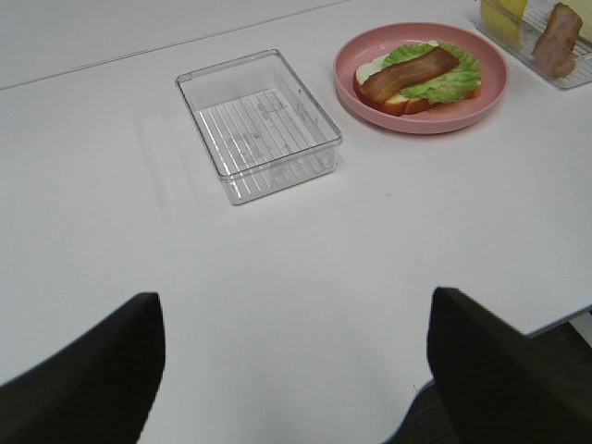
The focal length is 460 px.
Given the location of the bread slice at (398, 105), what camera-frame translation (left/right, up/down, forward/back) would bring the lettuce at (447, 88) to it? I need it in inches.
left: 2.3 inches, down: 0.8 inches, back: 0.2 inches

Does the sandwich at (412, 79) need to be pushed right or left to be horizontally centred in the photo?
left

